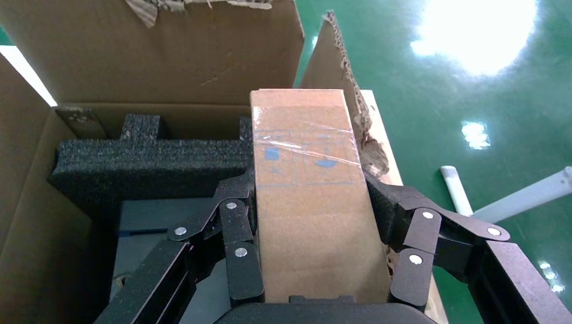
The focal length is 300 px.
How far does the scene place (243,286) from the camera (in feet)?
0.256
